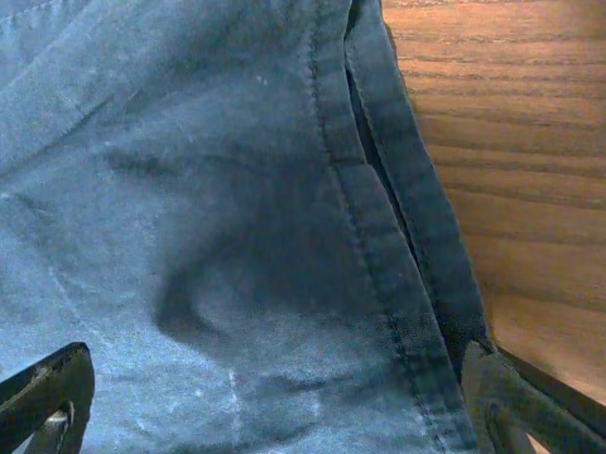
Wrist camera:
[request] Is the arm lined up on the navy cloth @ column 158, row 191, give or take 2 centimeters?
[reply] no
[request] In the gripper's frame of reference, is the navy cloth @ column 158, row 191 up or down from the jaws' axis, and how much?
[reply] up by 2.0 centimeters
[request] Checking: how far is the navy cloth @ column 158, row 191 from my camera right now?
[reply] 15.0 centimeters
